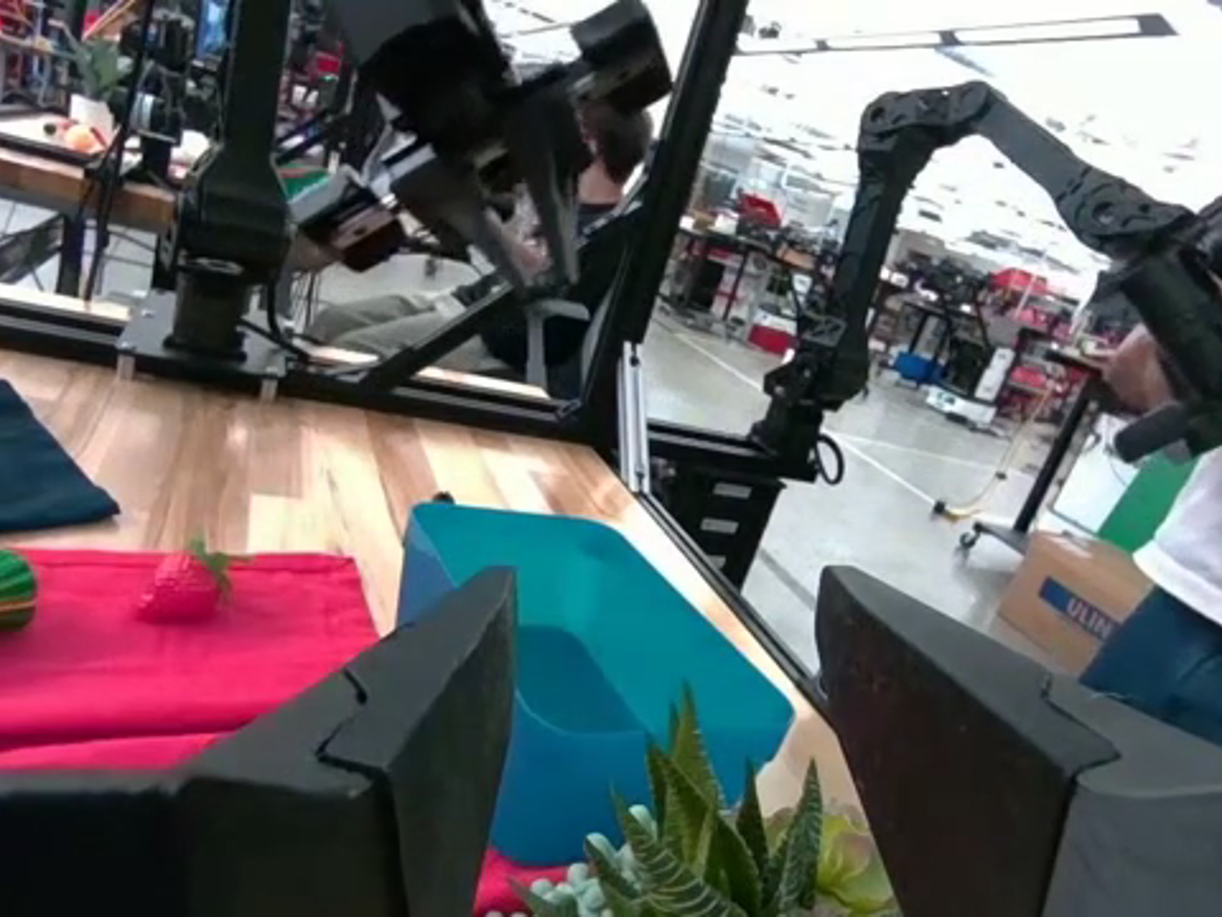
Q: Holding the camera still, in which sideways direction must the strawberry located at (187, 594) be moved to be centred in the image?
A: Right
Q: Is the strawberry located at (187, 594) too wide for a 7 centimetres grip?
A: No
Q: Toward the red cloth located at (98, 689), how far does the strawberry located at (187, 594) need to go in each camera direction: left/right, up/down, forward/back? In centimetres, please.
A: Left 0.5 centimetres, then down 2.8 centimetres, then back 6.1 centimetres
